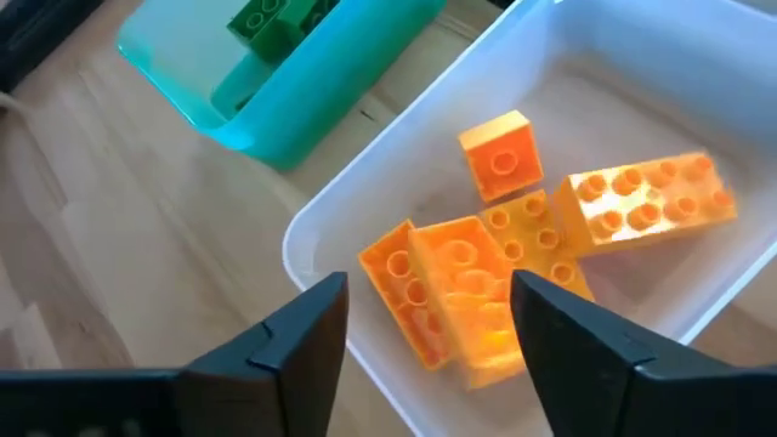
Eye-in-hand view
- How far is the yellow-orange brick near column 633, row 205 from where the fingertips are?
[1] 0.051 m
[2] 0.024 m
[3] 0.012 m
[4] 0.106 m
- 4
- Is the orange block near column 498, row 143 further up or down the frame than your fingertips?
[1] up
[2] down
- 1
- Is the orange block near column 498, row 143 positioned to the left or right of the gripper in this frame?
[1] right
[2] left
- 1
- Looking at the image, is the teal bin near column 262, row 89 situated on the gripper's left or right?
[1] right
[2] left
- 2
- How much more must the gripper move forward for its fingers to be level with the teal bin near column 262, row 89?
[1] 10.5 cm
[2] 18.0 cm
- 1
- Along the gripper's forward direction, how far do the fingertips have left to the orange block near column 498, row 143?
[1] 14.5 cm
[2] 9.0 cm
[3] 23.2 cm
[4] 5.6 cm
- 2
